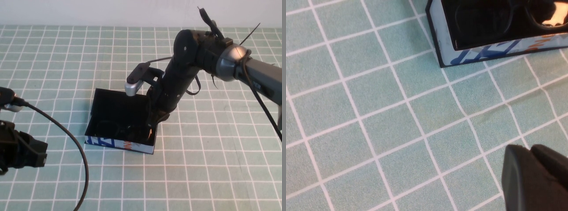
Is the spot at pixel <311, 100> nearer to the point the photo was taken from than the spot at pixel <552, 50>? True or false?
True.

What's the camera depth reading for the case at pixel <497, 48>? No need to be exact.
10 inches.

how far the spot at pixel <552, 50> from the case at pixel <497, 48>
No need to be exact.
3 inches.

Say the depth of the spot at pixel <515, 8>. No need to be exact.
11 inches.

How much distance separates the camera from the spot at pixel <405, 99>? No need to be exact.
10 inches.

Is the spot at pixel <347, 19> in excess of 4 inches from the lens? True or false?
True.

